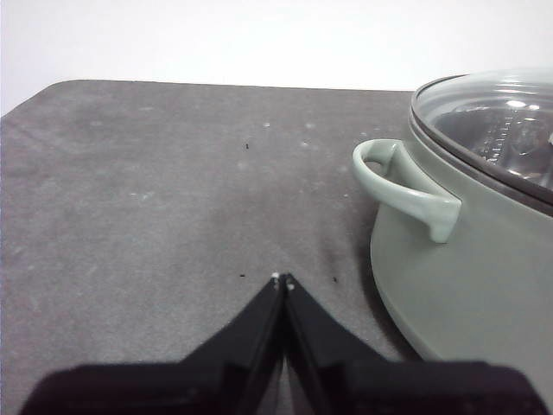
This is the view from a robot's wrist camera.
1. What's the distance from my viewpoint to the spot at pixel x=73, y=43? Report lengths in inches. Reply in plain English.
From the viewpoint of this photo, the spot at pixel x=73, y=43 is 26.6 in away.
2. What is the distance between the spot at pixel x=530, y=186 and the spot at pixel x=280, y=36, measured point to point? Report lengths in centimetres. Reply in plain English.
The actual distance between the spot at pixel x=530, y=186 and the spot at pixel x=280, y=36 is close to 62.1 cm.
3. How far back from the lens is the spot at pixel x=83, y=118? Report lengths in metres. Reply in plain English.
The spot at pixel x=83, y=118 appears at a camera distance of 0.564 m.
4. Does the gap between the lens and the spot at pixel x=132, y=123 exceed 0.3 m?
yes
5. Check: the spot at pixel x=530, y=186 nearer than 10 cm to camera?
no
